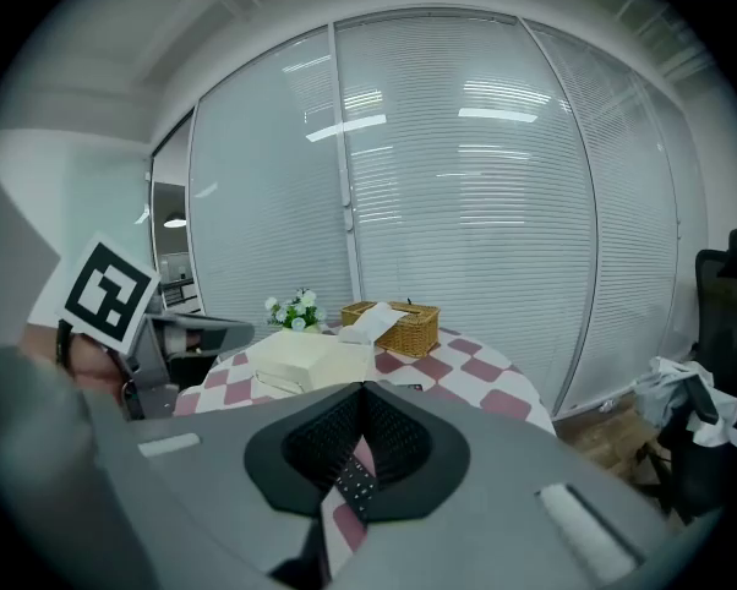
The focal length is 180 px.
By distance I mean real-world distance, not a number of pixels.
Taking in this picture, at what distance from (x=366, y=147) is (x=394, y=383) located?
2.614 ft

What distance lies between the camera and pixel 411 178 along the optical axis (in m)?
0.604

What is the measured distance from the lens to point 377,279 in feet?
2.366

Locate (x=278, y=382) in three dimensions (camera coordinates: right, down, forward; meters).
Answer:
(-0.168, 0.164, 0.306)

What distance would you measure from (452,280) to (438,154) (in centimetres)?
47.8

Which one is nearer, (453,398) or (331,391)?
(331,391)

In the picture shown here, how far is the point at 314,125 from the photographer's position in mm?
616

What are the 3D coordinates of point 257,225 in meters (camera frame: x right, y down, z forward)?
(-0.531, -0.332, 0.777)

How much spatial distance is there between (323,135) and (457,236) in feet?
2.259

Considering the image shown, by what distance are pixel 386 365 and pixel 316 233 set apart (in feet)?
1.917

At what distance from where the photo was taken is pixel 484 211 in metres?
0.579

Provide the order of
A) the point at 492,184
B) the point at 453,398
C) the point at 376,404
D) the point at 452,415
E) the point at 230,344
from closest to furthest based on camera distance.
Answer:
the point at 452,415 < the point at 376,404 < the point at 230,344 < the point at 453,398 < the point at 492,184

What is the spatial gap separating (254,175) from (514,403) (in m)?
1.217

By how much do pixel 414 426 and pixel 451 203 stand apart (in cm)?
71.6

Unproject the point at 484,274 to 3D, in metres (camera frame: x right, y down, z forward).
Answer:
(0.437, -0.076, 0.632)

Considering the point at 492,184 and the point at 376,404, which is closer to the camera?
the point at 376,404

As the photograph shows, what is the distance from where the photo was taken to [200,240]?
877 mm

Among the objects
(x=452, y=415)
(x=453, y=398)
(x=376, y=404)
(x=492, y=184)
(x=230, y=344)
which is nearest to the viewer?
(x=452, y=415)

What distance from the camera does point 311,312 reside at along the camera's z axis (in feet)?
1.657

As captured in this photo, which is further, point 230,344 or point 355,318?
point 355,318

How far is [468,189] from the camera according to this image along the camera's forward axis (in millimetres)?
572

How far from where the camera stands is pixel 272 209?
74.4 cm

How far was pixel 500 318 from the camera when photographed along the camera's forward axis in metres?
0.655
